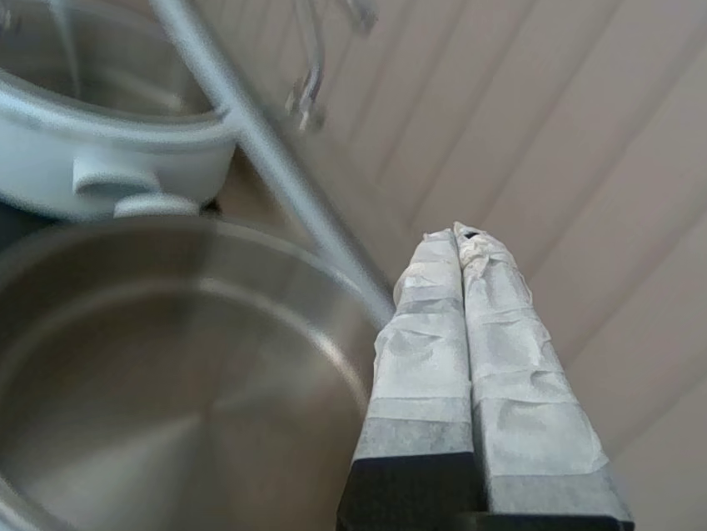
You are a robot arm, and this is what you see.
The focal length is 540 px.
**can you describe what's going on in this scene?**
a gripper with two fingers wrapped in whitish tape reaches in from the bottom, next to an empty, shiny metal pot. behind that pot is a white, rounded container with a metallic interior, and a grey bar runs diagonally past them. the background is a pale wall with lines like panels, and the view is tilted and a bit blurry.

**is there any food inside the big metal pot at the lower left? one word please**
no

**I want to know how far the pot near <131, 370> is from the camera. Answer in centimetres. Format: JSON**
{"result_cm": 46.9}

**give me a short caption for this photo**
a gripper with tape-wrapped fingers beside a shiny metal pot and a white pot-like appliance.

